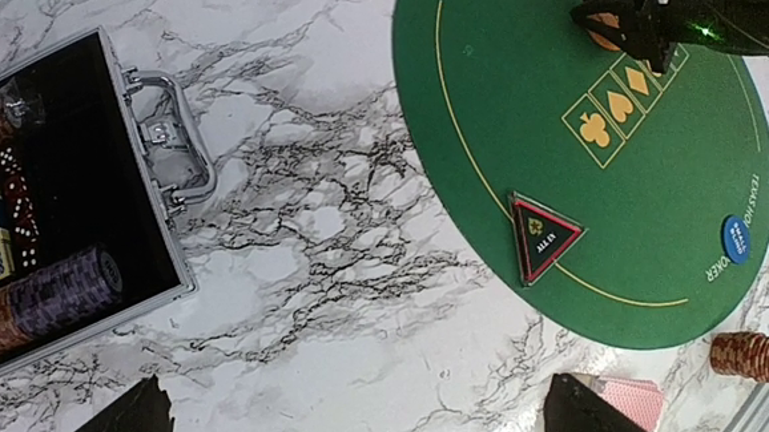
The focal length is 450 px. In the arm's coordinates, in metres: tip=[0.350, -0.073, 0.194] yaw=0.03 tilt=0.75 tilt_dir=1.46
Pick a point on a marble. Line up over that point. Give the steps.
Marble: pixel (347, 347)
Where the gripper would land: (317, 350)
Error right in the picture ≈ 0.019 m
Error up in the picture ≈ 0.001 m
Picture right, in the arm's axes = (cos(yaw), sin(yaw)) = (cos(0.03), sin(0.03)) = (1.000, 0.030)
Picture up, in the arm's axes = (-sin(yaw), cos(yaw)) = (-0.030, 1.000)
Move = error right · picture right + error up · picture up = 0.019 · (1.000, 0.030) + 0.001 · (-0.030, 1.000) = (0.019, 0.002) m
Goal = tip + move = (0.350, -0.073) + (0.019, 0.002) = (0.369, -0.071) m
Length of the move = √(0.019² + 0.002²) = 0.019 m
Already lined up (within 0.02 m)? 0.019 < 0.02, so yes
